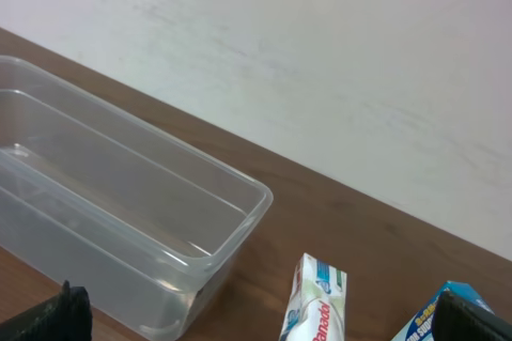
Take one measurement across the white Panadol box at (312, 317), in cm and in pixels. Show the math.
Physical size: about 5.0 cm
Edges: (287, 311), (344, 325)
Size in the image = sqrt((344 - 287)^2 + (325 - 311)^2) = 59 px
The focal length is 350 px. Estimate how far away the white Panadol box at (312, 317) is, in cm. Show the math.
Distance from the camera = focal length * physical size / size in the image = 350 * 5.0 / 59 = 29.7 cm
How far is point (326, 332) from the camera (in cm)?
28.1
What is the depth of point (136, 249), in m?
0.21
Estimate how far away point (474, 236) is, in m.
0.59
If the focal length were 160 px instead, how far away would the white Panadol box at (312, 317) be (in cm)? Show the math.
Distance from the camera = focal length * physical size / size in the image = 160 * 5.0 / 59 = 13.6 cm
